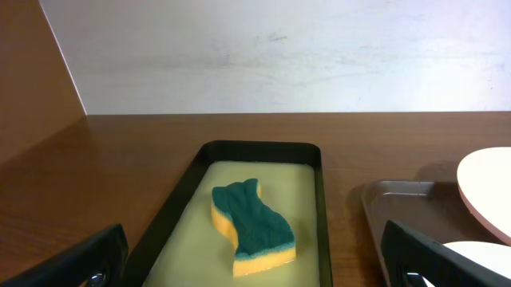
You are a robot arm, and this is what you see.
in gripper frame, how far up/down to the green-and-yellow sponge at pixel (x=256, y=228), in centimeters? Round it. down by 13 centimeters
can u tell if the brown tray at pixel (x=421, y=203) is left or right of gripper right
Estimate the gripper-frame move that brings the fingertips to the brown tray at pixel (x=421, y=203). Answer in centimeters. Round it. right by 22 centimeters, then down by 15 centimeters, then forward by 20 centimeters
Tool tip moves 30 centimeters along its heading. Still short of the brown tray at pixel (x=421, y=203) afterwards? no
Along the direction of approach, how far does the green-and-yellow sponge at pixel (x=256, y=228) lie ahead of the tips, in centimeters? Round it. roughly 14 centimeters
